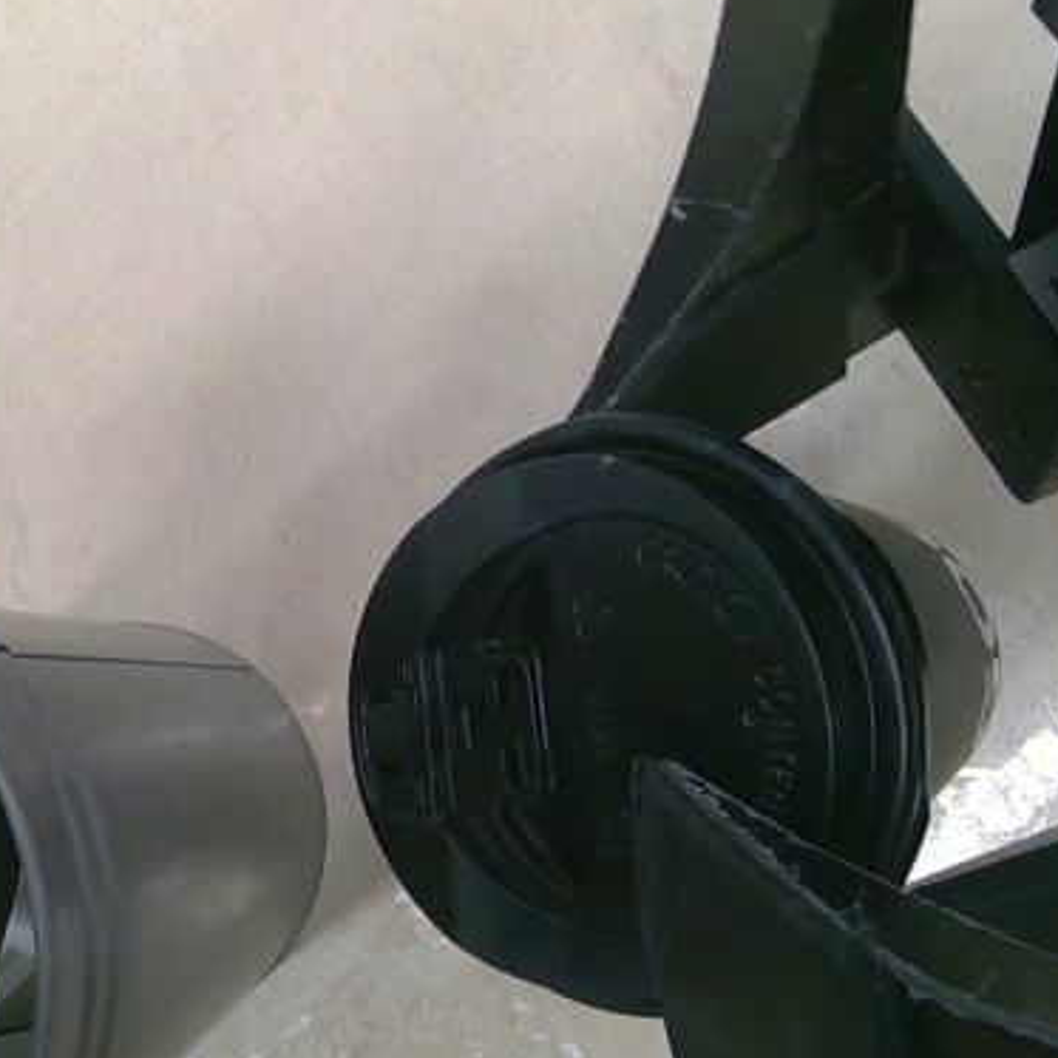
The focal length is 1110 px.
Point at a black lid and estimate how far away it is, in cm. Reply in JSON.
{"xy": [631, 591], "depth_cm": 15.3}
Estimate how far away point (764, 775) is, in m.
0.143
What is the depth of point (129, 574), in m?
0.296
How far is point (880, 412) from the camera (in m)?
0.270
